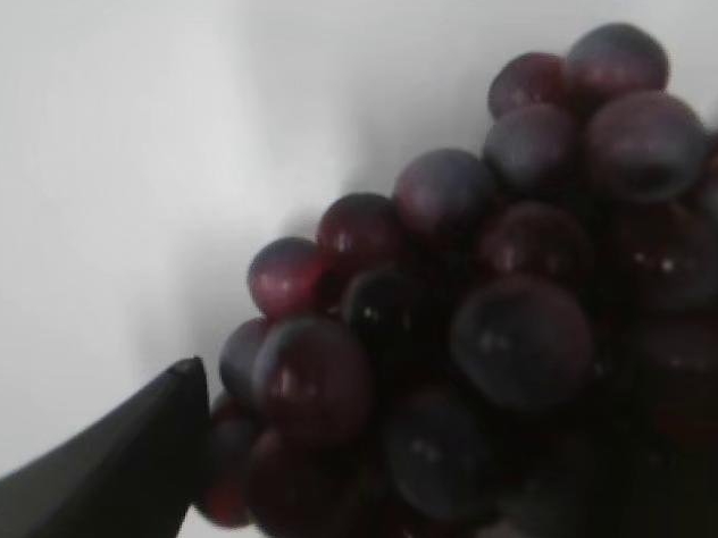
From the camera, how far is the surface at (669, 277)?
Approximately 0.084 m
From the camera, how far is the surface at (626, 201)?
Approximately 0.089 m
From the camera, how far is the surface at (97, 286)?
Approximately 0.142 m
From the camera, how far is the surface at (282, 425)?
Approximately 0.082 m
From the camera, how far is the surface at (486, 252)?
Approximately 0.089 m
